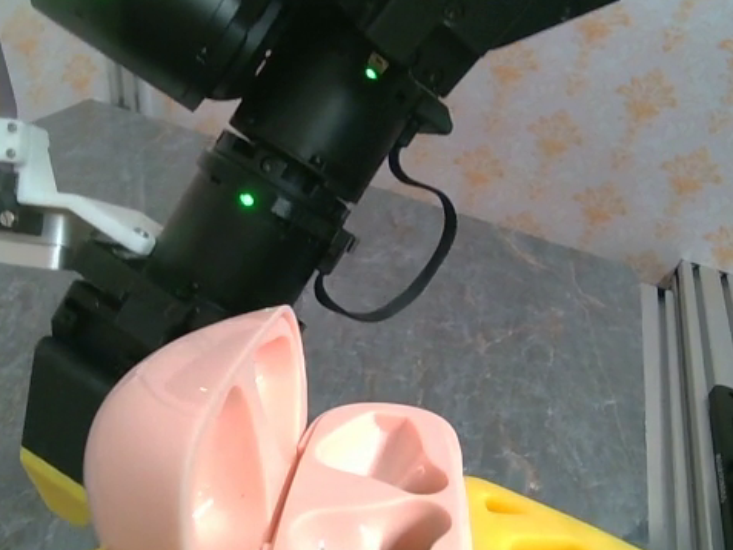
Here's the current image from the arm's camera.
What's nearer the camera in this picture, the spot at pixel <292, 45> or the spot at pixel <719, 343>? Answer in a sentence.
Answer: In the comparison between the spot at pixel <292, 45> and the spot at pixel <719, 343>, the closer to the camera is the spot at pixel <292, 45>.
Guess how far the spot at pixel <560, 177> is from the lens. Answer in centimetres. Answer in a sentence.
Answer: The distance from the camera to the spot at pixel <560, 177> is 68.1 cm.
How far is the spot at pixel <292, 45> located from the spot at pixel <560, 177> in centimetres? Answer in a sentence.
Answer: The direct distance between the spot at pixel <292, 45> and the spot at pixel <560, 177> works out to 53.6 cm.
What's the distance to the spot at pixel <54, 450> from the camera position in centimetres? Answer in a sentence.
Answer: The distance from the camera to the spot at pixel <54, 450> comes out to 19.0 cm.
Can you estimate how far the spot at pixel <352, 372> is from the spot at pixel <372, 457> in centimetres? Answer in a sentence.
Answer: The spot at pixel <352, 372> lies at a distance from the spot at pixel <372, 457> of about 37.4 cm.
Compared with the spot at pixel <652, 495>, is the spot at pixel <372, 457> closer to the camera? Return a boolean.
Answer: true
